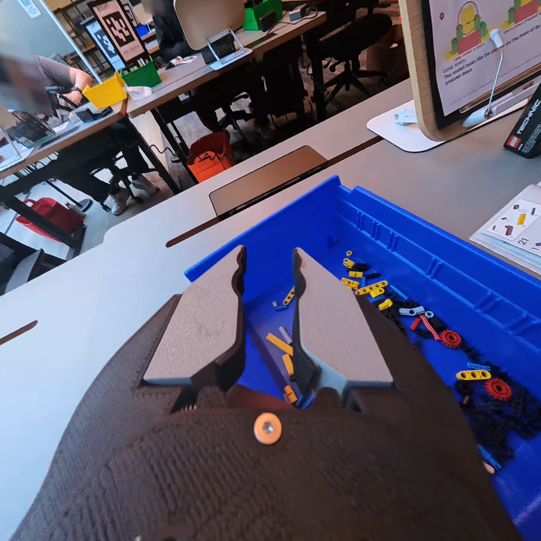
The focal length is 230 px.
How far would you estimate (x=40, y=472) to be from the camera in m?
0.286

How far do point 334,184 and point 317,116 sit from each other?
209.7 cm

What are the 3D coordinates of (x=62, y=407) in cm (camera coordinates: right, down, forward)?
(-30.2, 19.9, 33.0)

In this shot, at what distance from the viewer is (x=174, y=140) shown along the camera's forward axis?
1.674 meters

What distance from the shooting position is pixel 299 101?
6.284 feet

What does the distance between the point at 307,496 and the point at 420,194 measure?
41.4 centimetres

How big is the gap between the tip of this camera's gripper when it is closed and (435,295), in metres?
0.187

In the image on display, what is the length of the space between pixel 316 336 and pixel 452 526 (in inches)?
1.80

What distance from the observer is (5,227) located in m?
2.797

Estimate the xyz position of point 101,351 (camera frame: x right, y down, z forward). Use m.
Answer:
(-0.262, 0.126, 0.352)

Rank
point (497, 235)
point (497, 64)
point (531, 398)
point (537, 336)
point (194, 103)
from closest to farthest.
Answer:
point (537, 336) < point (531, 398) < point (497, 235) < point (497, 64) < point (194, 103)

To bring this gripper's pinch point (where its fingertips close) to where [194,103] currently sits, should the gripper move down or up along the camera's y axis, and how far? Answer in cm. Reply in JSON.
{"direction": "up", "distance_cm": 101.2}

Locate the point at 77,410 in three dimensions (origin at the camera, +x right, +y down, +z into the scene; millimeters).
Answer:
(-48, 35, 57)

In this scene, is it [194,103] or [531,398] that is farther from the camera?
[194,103]

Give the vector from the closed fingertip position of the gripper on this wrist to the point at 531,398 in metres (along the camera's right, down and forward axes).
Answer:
(0.219, 0.122, 0.038)

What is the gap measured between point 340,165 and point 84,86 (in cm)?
192.2

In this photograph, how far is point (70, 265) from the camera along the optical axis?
0.555 metres

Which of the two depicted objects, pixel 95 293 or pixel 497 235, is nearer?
pixel 497 235

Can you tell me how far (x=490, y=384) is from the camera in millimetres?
199

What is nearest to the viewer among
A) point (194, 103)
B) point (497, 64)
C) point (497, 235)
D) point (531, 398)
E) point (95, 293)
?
point (531, 398)

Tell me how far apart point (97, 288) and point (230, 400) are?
43.2 cm

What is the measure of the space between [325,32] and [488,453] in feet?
7.896

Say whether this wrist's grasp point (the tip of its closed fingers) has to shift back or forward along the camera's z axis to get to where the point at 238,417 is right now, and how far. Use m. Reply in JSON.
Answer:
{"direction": "back", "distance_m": 0.101}

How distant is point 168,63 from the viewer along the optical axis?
160.0cm

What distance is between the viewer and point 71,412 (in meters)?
0.321

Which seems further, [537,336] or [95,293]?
[95,293]

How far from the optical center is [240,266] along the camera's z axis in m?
0.111
